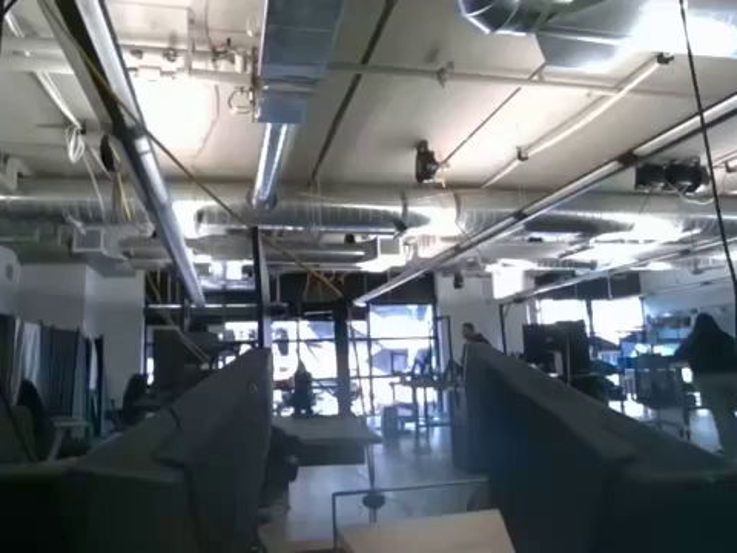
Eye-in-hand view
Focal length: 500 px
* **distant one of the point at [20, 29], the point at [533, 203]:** the point at [533, 203]
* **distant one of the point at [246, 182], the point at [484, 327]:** the point at [484, 327]
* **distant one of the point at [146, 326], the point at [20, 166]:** the point at [146, 326]
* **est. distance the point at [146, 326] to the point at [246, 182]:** 1.66 metres
